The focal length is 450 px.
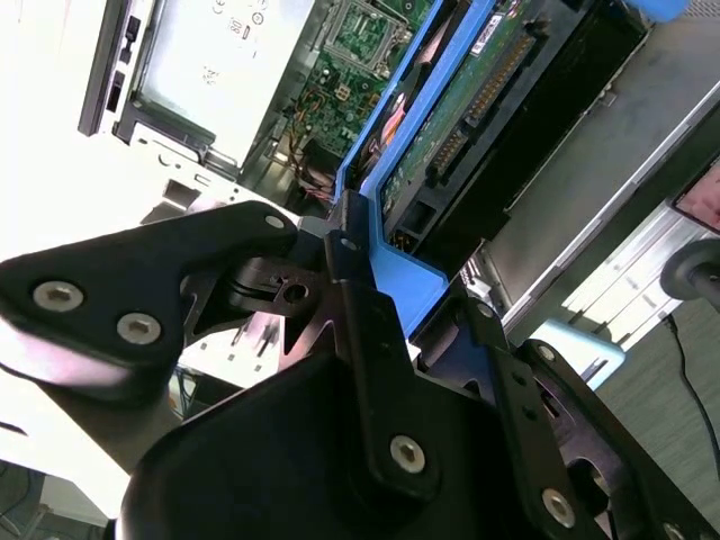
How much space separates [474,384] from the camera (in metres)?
0.102

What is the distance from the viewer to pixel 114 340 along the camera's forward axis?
0.064 meters

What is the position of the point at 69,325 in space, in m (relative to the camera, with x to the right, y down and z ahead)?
(-0.041, 0.008, 0.062)

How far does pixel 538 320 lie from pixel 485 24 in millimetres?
265

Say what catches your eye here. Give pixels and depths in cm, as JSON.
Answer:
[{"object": "blue carrier", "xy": [394, 276], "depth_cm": 12.9}]

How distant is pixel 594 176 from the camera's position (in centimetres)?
35.1

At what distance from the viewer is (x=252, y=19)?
10.25 inches

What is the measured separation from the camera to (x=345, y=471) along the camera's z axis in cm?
6.4

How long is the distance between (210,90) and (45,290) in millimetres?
250

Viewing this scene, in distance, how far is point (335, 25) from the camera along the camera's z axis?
1.206ft

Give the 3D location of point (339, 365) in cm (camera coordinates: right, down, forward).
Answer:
(-0.4, 1.8, 8.2)

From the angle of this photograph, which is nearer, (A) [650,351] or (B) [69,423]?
(B) [69,423]

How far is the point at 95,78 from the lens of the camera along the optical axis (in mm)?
267

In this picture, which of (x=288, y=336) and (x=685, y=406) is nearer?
(x=288, y=336)

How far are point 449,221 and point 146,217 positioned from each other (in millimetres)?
429

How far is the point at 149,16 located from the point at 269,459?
27.8cm

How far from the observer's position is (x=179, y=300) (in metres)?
0.076

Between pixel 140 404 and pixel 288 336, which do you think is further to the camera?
pixel 288 336
